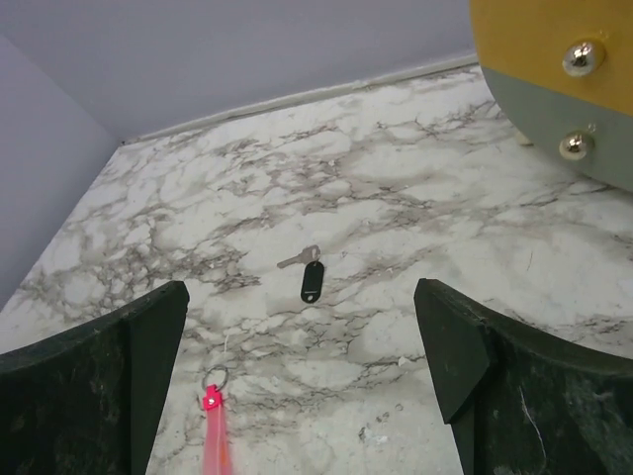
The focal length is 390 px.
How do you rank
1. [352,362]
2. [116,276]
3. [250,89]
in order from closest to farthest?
[352,362]
[116,276]
[250,89]

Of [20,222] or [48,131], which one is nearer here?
[20,222]

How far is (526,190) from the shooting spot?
365 millimetres

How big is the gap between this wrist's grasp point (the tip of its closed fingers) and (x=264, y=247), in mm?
333

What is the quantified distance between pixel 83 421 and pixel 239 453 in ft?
0.984

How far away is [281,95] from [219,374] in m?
0.492

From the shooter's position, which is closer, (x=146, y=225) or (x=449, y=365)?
(x=449, y=365)

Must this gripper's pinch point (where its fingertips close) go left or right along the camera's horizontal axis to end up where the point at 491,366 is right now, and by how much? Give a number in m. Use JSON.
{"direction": "right", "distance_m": 0.046}

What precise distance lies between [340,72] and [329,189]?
0.804 feet

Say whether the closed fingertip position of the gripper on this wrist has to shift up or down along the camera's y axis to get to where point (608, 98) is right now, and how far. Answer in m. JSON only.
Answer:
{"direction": "up", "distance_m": 0.113}

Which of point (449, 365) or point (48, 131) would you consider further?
point (48, 131)

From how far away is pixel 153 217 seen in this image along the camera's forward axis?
634mm

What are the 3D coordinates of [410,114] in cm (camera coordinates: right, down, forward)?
(12.0, -16.2, 50.2)

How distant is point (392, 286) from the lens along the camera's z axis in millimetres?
370

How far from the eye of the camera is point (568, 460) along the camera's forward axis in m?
0.068

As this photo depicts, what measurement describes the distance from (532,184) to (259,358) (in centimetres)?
31.4

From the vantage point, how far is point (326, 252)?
1.408 ft

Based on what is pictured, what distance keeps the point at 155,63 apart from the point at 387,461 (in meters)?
0.730

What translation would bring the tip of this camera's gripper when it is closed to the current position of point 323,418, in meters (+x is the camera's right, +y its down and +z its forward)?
(0.011, 0.132, 0.177)

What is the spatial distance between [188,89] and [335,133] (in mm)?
357

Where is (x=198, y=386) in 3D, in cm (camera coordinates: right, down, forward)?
(-12.5, 15.3, 40.2)

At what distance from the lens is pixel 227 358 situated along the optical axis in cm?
40.6

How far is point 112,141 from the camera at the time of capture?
36.21 inches

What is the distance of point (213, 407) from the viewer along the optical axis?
0.373m

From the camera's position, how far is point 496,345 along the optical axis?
0.286ft

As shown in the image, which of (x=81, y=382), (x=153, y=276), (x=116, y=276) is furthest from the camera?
(x=116, y=276)

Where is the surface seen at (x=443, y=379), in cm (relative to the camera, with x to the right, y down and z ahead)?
(3.9, 4.4, 12.0)
